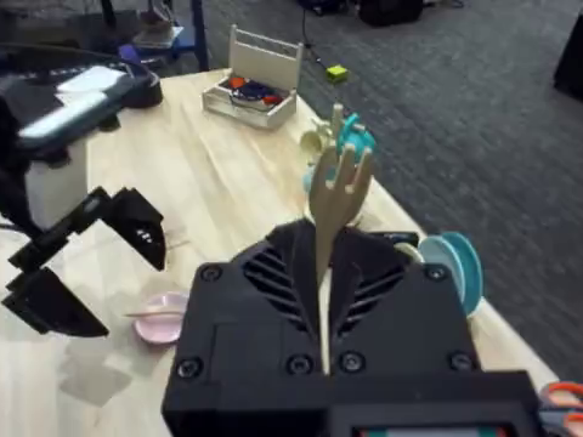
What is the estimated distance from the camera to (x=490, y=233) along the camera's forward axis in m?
1.825

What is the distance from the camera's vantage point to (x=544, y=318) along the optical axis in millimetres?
1529

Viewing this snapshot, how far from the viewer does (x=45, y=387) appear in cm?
55.0

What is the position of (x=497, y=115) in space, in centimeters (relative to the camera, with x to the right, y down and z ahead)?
(120.0, -60.0, 250.8)

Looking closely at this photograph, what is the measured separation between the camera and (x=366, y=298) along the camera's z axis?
13.6cm

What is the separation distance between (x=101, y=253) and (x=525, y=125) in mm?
2449

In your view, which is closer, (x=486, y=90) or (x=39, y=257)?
(x=39, y=257)

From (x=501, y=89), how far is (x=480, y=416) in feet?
10.109

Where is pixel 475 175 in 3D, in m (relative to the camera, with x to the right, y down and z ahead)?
(0.896, -0.210, 2.107)

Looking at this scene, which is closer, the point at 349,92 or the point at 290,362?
the point at 290,362

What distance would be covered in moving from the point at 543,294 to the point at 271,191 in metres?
1.300

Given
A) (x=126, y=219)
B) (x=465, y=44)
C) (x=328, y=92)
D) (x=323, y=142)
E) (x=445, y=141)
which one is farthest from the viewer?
(x=465, y=44)

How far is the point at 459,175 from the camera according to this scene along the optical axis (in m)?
2.105

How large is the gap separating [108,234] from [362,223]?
1.354 feet

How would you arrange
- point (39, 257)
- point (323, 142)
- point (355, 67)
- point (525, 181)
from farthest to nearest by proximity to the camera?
point (355, 67)
point (525, 181)
point (323, 142)
point (39, 257)

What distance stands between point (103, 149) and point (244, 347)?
0.877m

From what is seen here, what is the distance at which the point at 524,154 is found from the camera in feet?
7.362

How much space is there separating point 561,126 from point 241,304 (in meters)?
2.866

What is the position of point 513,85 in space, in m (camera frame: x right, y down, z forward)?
(1.445, -0.869, 2.795)

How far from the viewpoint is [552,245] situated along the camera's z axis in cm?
178.2

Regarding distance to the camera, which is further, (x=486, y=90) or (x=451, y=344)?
(x=486, y=90)

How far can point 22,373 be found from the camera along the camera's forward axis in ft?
1.851

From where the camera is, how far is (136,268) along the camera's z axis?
2.233 feet
